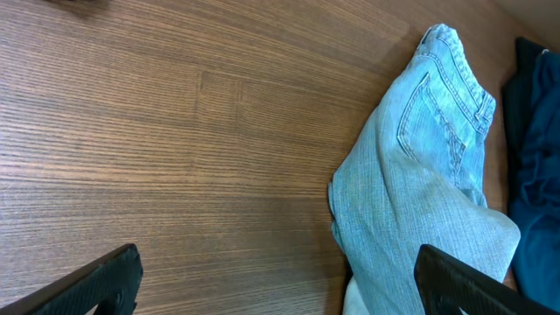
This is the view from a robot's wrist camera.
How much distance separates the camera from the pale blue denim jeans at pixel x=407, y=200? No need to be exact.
233 millimetres
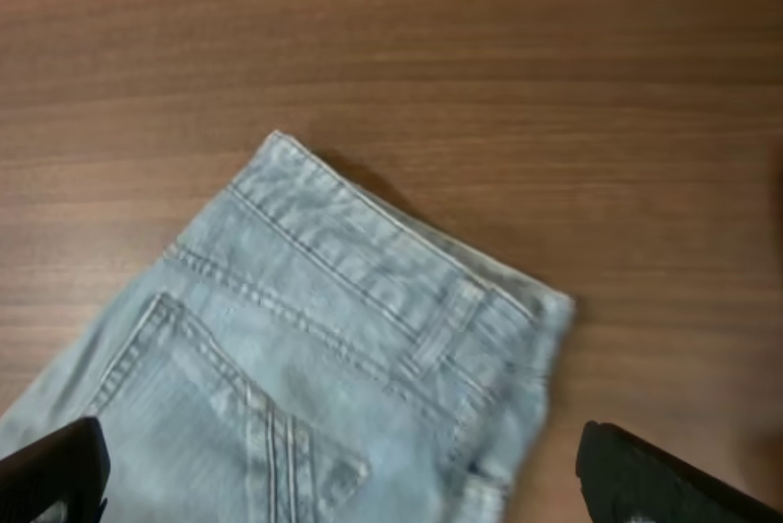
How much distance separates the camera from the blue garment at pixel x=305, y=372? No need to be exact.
225 millimetres
